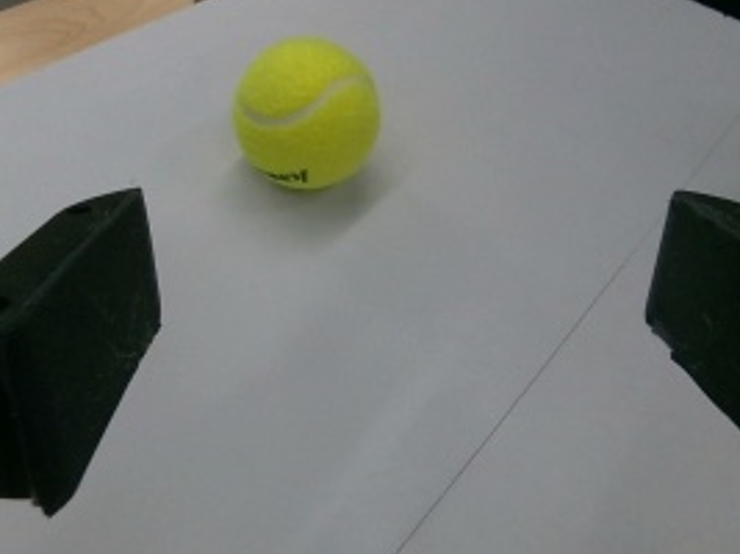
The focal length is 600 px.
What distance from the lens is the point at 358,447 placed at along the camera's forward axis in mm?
213

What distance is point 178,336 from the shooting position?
0.233 meters

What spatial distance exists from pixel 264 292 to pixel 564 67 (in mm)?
252

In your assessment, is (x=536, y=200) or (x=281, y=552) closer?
(x=281, y=552)

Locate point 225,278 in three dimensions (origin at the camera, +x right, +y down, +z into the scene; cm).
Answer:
(-6.0, 0.1, 25.2)

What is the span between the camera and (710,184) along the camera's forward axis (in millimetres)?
326

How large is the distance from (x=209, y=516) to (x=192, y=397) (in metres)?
0.043

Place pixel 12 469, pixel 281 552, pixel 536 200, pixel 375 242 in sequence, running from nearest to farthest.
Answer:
pixel 12 469, pixel 281 552, pixel 375 242, pixel 536 200

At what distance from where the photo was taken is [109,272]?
3.32 inches

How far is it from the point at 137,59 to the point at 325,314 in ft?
0.660

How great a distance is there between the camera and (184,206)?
274mm

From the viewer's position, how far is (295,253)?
263 millimetres

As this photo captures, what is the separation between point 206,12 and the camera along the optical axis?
373mm

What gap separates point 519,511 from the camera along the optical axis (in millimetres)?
206

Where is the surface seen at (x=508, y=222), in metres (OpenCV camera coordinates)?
(0.066, -0.026, 0.289)

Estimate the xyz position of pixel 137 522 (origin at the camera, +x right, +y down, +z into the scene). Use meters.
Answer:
(-0.074, 0.078, 0.191)

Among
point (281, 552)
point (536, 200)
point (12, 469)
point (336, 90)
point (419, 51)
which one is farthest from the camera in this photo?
point (419, 51)

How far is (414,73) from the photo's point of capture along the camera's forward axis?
0.356m

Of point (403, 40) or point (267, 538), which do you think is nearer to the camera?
point (267, 538)

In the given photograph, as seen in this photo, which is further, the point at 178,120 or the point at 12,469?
the point at 178,120

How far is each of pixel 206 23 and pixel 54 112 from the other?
112mm

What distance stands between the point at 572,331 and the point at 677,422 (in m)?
0.052
